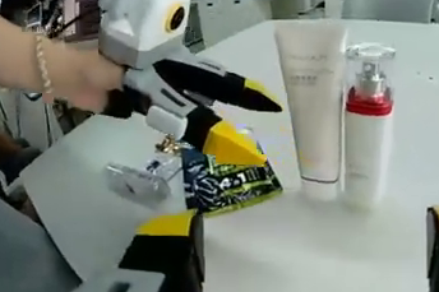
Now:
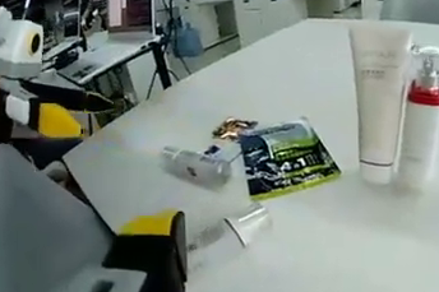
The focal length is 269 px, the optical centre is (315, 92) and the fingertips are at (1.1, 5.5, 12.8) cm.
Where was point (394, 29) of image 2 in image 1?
[328, 30]
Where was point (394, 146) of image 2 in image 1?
[338, 160]
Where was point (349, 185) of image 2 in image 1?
[292, 203]
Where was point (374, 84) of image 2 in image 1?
[307, 92]
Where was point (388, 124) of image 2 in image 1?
[327, 136]
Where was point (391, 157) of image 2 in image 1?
[335, 173]
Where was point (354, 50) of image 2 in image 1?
[281, 54]
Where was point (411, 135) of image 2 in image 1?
[355, 149]
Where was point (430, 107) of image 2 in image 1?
[373, 117]
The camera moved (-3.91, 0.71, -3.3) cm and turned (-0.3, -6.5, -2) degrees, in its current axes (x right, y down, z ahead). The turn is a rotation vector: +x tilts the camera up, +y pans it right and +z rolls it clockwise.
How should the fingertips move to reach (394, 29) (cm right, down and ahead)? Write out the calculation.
In image 1: (328, 30)
Lens distortion: too large to triangulate
Depth by eye ≈ 23.8 cm
Right of the camera ≈ 7.4 cm
Down from the camera ≈ -5.8 cm
From the fingertips = (right, down, depth) - fingertips = (7.4, -5.8, 23.8) - (1.1, 5.5, 12.8) = (6.3, -11.3, 11.0) cm
Would the fingertips close on that exact spot? no
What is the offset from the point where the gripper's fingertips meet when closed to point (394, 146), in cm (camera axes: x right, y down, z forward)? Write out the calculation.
In image 1: (338, 160)
Lens distortion: too large to triangulate
Depth by eye ≈ 28.4 cm
Right of the camera ≈ 8.8 cm
Down from the camera ≈ 5.9 cm
From the fingertips = (right, down, depth) - fingertips = (8.8, 5.9, 28.4) - (1.1, 5.5, 12.8) = (7.7, 0.4, 15.6) cm
Would the fingertips close on that exact spot? no
